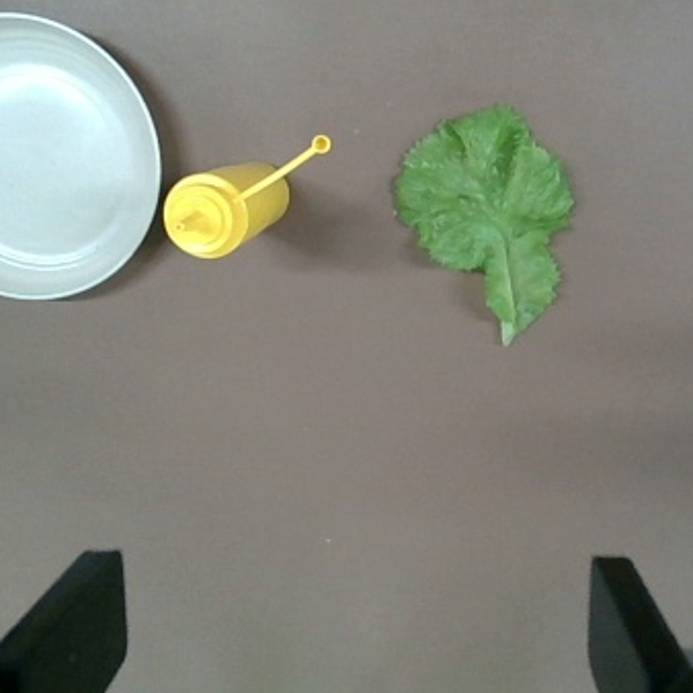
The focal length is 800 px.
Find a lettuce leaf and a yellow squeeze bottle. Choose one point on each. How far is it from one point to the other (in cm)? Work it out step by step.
Lettuce leaf: pixel (488, 206), depth ≈ 56.6 cm
Yellow squeeze bottle: pixel (230, 206), depth ≈ 43.2 cm
Offset in the image plane ≈ 15.3 cm
Depth offset = 56.6 - 43.2 = 13.4 cm
Straight-line distance = √(offset in the image plane² + depth offset²) = √(15.3² + 13.4²) = 20.3 cm
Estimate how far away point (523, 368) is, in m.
0.605
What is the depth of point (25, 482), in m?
0.630
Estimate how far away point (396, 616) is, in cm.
65.1
